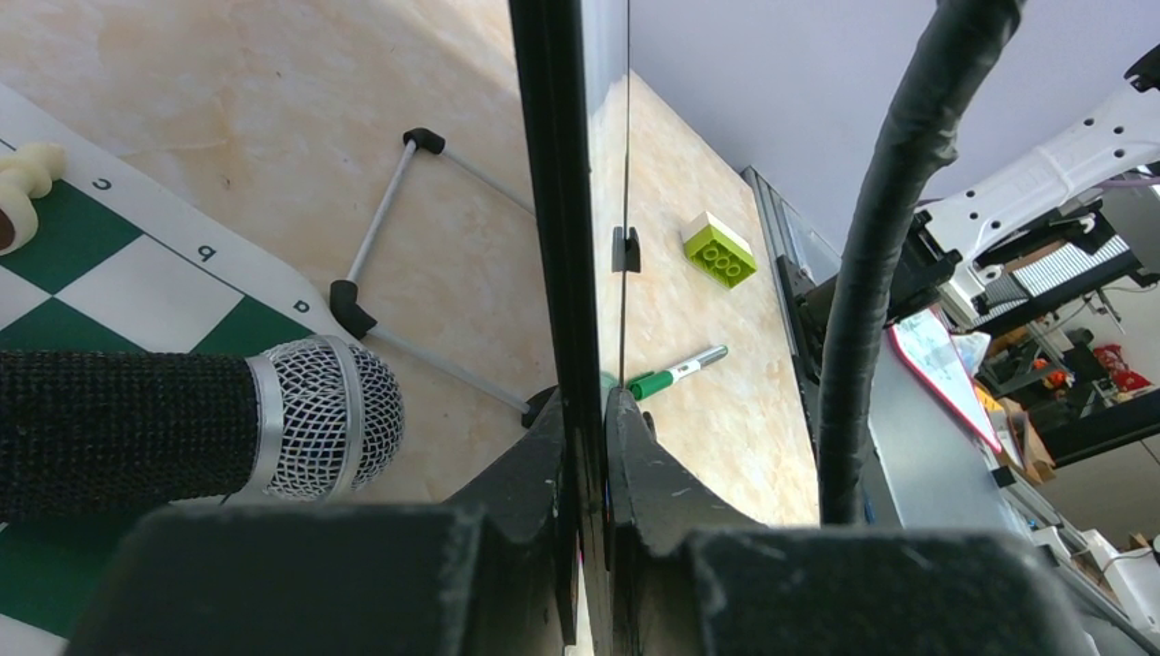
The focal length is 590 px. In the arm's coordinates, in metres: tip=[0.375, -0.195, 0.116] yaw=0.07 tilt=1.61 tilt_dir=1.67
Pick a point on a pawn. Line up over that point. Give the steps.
Pawn: at (34, 164)
Spot straight below the gripper: (408, 540)
Gap right in the image ≈ -0.149 m
Gap up in the image ≈ 0.070 m
Image right, in the arm's axes = (cos(yaw), sin(yaw)) = (cos(0.07), sin(0.07)) = (0.998, 0.070)
Image up, in the arm's axes = (-sin(yaw), cos(yaw)) = (-0.070, 0.998)
Move = gap right × image right + gap up × image up = -0.149 × (0.998, 0.070) + 0.070 × (-0.070, 0.998) = (-0.154, 0.059) m
New position = tip + move = (0.375, -0.195) + (-0.154, 0.059) = (0.221, -0.136) m
Length of the move = √((-0.154)² + 0.059²) = 0.165 m
Lined up before moving (within 0.02 m)? 0.165 ≥ 0.02, so no
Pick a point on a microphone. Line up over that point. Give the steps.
Microphone: at (134, 429)
Spot straight below the gripper: (408, 540)
Gap right in the image ≈ -0.087 m
Gap up in the image ≈ -0.013 m, after correcting for the viewing angle (in raw pixels, the point is above the landing spot)
Image right, in the arm's axes = (cos(yaw), sin(yaw)) = (cos(0.07), sin(0.07)) = (0.998, 0.070)
Image up, in the arm's axes = (-sin(yaw), cos(yaw)) = (-0.070, 0.998)
Move = gap right × image right + gap up × image up = -0.087 × (0.998, 0.070) + (-0.013) × (-0.070, 0.998) = (-0.086, -0.019) m
New position = tip + move = (0.375, -0.195) + (-0.086, -0.019) = (0.289, -0.214) m
Length of the move = √((-0.086)² + (-0.019)²) = 0.088 m
Lined up before moving (within 0.02 m)? 0.088 ≥ 0.02, so no
